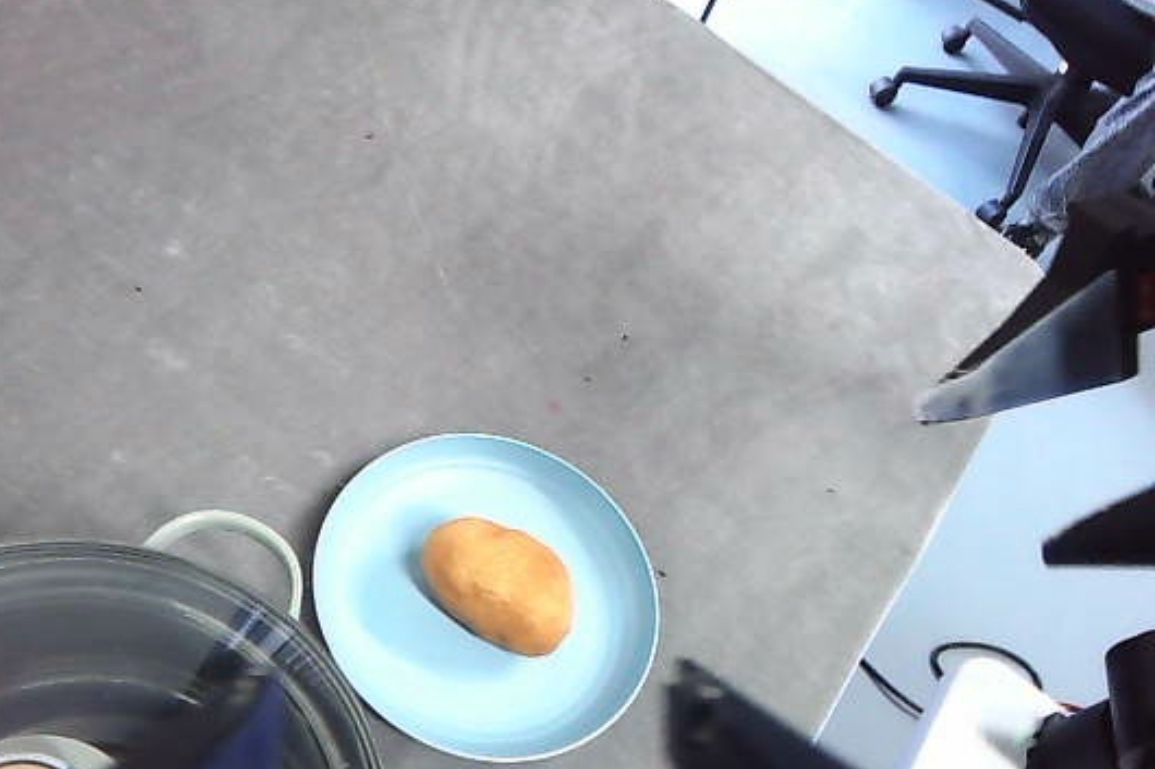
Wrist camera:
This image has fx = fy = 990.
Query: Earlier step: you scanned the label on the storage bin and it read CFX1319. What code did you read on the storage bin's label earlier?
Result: CFX1319
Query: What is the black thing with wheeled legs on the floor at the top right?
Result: an office chair
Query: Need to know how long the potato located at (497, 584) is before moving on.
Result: Maybe 3.6 in.
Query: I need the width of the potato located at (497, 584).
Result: 2.4 in
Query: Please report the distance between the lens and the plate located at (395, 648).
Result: Estimated at 21.3 in.
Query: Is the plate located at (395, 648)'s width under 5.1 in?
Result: no
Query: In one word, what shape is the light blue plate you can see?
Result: round
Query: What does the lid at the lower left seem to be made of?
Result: clear glass
